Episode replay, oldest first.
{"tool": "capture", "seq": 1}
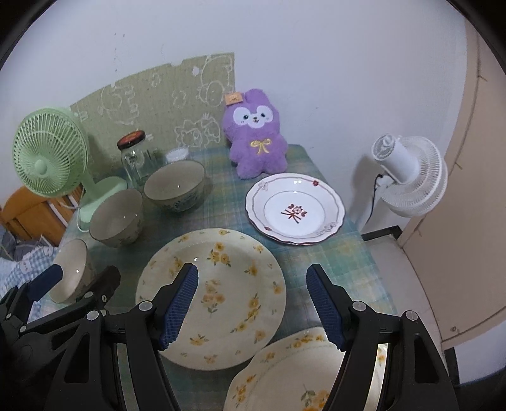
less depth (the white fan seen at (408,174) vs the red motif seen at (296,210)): the red motif
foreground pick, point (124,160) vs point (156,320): point (156,320)
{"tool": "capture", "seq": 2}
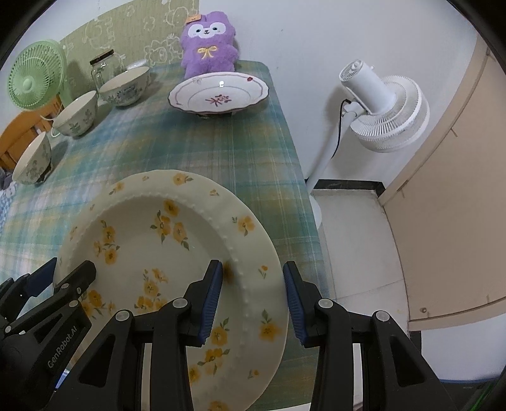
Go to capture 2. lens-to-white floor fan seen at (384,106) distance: 14.8 in
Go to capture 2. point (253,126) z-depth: 11.0 in
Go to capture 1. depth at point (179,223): 14.2 in
